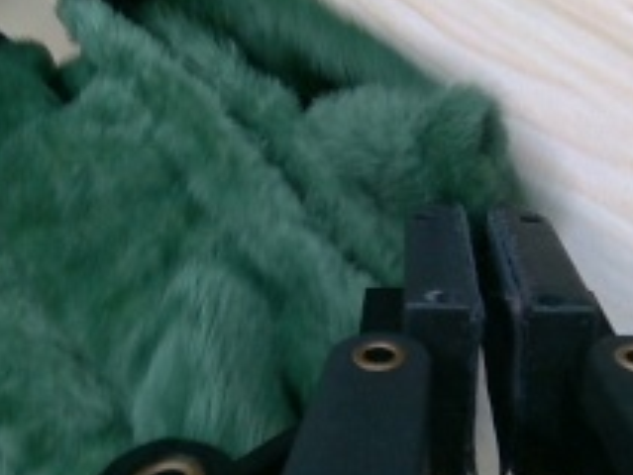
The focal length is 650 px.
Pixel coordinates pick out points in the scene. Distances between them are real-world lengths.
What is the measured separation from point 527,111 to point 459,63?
0.110 ft

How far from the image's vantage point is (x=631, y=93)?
0.210 meters

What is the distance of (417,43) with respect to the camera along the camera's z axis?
242 millimetres

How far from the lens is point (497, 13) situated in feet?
0.792

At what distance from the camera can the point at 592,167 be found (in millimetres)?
200

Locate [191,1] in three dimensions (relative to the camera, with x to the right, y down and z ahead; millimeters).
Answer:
(-31, -61, 168)

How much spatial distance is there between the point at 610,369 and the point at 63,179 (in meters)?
0.129

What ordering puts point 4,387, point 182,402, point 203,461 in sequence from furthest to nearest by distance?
point 4,387, point 182,402, point 203,461

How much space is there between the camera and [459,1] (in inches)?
9.78

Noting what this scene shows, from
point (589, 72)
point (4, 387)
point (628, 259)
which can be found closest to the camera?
point (4, 387)

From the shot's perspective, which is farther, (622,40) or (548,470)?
(622,40)

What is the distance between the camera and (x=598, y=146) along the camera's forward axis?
203 millimetres

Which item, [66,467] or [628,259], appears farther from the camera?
[628,259]

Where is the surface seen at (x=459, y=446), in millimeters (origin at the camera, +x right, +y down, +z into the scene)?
(17, 24, 75)

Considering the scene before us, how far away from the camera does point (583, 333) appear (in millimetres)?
70

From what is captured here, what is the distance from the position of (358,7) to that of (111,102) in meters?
0.133

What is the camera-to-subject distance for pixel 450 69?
0.762 feet

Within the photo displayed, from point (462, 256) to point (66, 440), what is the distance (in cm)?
9.3

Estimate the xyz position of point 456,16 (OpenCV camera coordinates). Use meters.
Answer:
(0.055, -0.087, 0.245)

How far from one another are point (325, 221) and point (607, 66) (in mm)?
130

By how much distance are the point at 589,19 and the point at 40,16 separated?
0.768 feet

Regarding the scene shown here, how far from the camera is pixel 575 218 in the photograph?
193 millimetres

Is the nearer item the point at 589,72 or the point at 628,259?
the point at 628,259
